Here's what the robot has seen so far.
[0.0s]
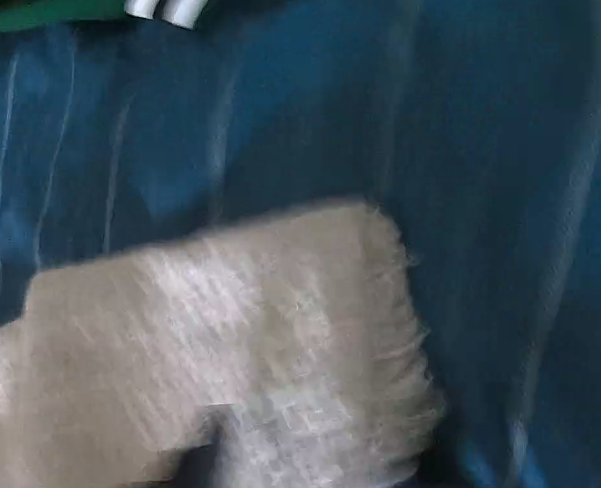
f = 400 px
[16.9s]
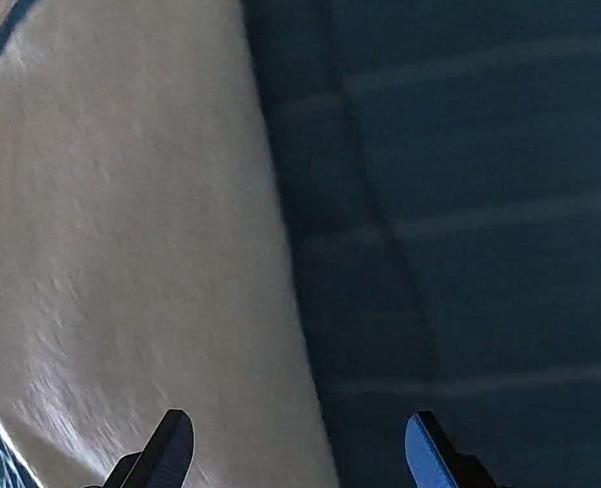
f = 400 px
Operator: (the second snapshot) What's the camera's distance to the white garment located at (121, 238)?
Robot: From the lens, the white garment located at (121, 238) is about 17.6 centimeters away.
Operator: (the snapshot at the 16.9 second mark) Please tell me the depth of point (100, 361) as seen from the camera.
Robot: From the lens, point (100, 361) is about 17.2 centimeters away.
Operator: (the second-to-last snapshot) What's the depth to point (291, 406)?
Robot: The distance between the lens and point (291, 406) is 9.4 centimeters.
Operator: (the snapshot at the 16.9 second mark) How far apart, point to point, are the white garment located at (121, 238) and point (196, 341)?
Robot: A string stretched from the white garment located at (121, 238) to point (196, 341) would measure 6.1 centimeters.
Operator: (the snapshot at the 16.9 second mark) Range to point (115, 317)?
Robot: Looking through the camera, point (115, 317) is about 17.4 centimeters away.
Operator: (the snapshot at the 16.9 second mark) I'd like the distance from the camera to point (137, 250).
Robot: Relative to the camera, point (137, 250) sits at a depth of 17.6 centimeters.
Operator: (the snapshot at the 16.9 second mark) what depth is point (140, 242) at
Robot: The estimated depth of point (140, 242) from the camera is 17.6 centimeters.
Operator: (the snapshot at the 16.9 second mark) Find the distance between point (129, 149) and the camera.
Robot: Point (129, 149) sits 17.9 centimeters from the camera.
